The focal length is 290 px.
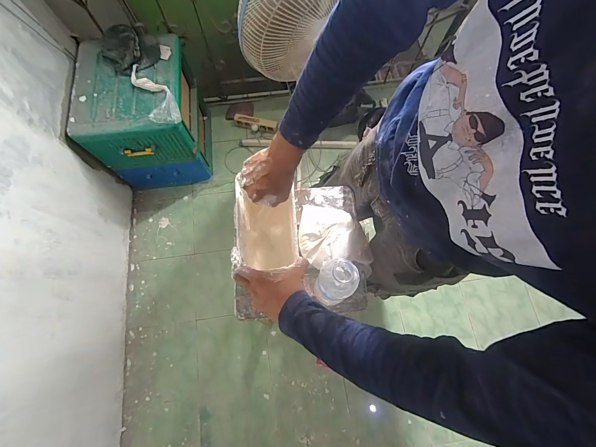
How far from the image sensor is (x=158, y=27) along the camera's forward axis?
3.730ft

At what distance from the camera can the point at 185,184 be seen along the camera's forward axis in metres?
1.45

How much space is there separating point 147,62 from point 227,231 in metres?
0.76

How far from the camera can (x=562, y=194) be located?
0.19 meters

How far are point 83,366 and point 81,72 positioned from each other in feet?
3.53

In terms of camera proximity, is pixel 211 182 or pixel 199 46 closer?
pixel 199 46

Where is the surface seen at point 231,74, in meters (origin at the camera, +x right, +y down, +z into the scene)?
(-0.328, -0.735, 1.411)

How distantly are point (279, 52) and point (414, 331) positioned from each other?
3.902ft

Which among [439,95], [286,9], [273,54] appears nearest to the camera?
[439,95]

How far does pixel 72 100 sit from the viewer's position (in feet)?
3.40

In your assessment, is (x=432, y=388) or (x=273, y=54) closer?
(x=432, y=388)

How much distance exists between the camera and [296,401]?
1.18m

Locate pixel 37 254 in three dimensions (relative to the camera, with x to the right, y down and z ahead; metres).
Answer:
(-0.774, 0.093, 0.849)

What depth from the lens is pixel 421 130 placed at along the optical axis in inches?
12.13

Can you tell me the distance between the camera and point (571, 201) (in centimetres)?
18.7

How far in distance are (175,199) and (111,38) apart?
685 mm

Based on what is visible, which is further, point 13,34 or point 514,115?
point 13,34

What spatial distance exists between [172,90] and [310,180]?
73.7 cm

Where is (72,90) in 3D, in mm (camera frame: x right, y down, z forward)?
(-825, -487, 1043)

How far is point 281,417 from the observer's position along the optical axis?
1157 millimetres

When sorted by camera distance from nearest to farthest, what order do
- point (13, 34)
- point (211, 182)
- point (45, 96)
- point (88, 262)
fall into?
1. point (13, 34)
2. point (45, 96)
3. point (88, 262)
4. point (211, 182)

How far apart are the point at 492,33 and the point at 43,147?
118.0 centimetres

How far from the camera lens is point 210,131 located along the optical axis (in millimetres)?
1517
